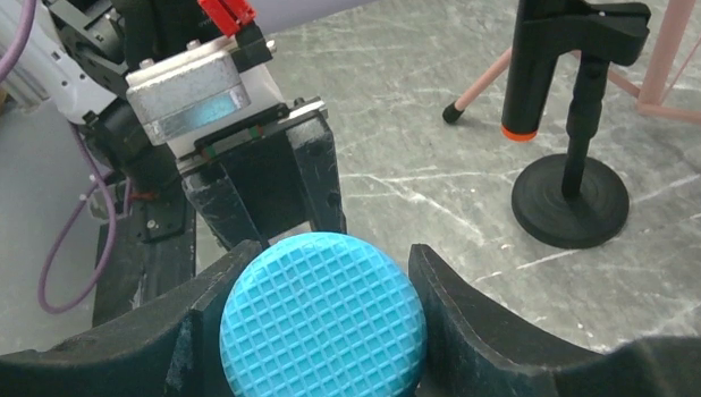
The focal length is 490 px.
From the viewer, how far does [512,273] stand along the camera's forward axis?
1.549ft

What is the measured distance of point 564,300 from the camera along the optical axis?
44.7 centimetres

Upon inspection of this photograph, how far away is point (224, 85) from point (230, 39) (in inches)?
0.73

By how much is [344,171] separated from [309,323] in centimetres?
49.5

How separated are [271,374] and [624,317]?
1.385ft

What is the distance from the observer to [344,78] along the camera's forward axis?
69.0 centimetres

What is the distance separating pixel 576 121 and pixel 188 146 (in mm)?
314

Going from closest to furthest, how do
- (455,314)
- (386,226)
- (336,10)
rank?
(455,314)
(386,226)
(336,10)

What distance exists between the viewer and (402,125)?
24.20 inches

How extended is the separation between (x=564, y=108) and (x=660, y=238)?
7.42 inches

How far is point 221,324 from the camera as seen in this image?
0.326 feet

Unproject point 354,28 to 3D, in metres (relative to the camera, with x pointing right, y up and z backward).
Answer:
(0.006, 0.260, -0.750)

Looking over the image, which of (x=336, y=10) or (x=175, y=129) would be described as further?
(x=336, y=10)

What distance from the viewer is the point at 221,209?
240 millimetres

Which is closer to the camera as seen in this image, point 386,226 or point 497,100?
point 386,226

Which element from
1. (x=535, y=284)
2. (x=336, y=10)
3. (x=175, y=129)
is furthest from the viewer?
(x=336, y=10)

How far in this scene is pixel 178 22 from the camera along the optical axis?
0.247 meters

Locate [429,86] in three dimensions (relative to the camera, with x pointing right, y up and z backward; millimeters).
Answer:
(103, 147, -644)

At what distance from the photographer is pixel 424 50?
68.5 cm

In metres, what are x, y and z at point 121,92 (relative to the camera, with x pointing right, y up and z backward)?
(-0.149, 0.069, -0.319)

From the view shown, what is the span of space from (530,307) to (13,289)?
596mm

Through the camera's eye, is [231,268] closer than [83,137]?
Yes

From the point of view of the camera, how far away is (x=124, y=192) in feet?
2.114
